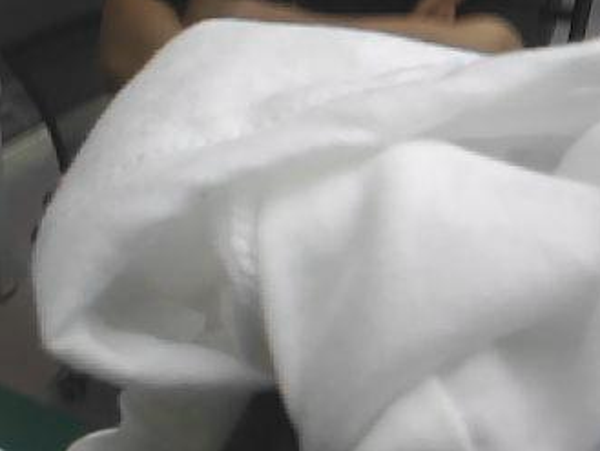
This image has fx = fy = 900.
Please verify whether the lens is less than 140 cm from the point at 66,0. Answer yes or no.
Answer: No.
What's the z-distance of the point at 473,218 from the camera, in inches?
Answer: 3.9 in.
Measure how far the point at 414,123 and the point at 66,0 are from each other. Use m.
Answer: 3.340 m.
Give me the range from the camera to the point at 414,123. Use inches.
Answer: 4.4 in.
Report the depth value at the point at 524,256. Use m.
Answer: 0.096 m.
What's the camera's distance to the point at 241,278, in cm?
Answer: 10.4 cm.
